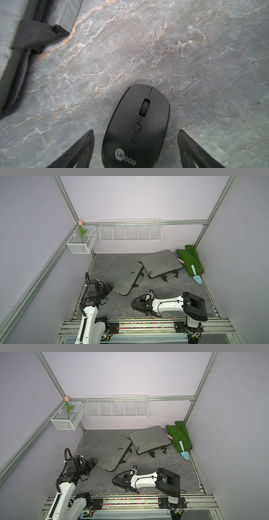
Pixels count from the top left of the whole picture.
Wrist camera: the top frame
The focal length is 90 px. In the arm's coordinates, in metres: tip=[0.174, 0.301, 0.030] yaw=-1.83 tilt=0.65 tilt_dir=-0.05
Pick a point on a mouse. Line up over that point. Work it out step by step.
Mouse: pixel (136, 128)
Where the gripper would land: (134, 136)
Error right in the image ≈ 0.003 m
Error up in the image ≈ 0.008 m
Image right, in the arm's axes = (cos(yaw), sin(yaw)) = (cos(-1.83), sin(-1.83)) = (-0.256, -0.967)
Image up, in the arm's axes = (-sin(yaw), cos(yaw)) = (0.967, -0.256)
Move = error right × image right + error up × image up = 0.003 × (-0.256, -0.967) + 0.008 × (0.967, -0.256) = (0.007, -0.005) m
Target = tip + move = (0.174, 0.301) + (0.007, -0.005) = (0.181, 0.296) m
Distance to move = √(0.007² + (-0.005)²) = 0.009 m
Lined up to begin with (within 0.02 m)? 0.009 < 0.02, so yes
